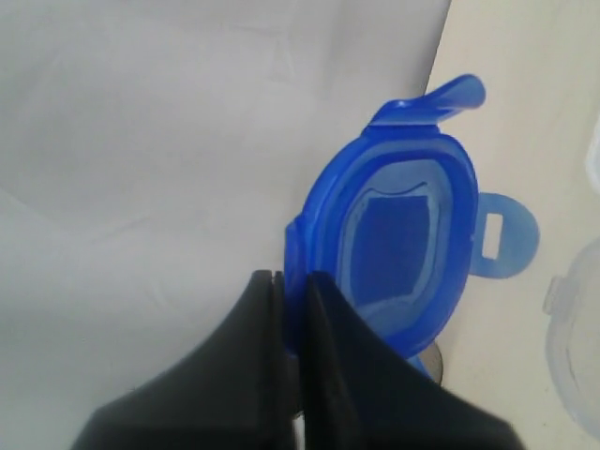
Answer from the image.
Input: Which is the far one, point (293, 42) or point (580, 275)?
Output: The farther one is point (293, 42).
Input: Could you figure out which of point (60, 52) and point (157, 307) is farther away?
Output: I think point (157, 307).
Input: Range to point (364, 354)? (Unit: cm)
Output: Estimated at 7.7 centimeters.
Input: Depth of point (555, 44) from the viewer? (Unit: cm)
Output: Roughly 38.8 centimeters from the viewpoint.
Input: Could you estimate how far point (93, 145) is from the camera? (Unit: cm)
Output: The camera is 40.0 centimeters from point (93, 145).
Input: how far point (580, 275) from point (364, 354)
(Unit: cm)
Output: 32.2 centimeters or so.
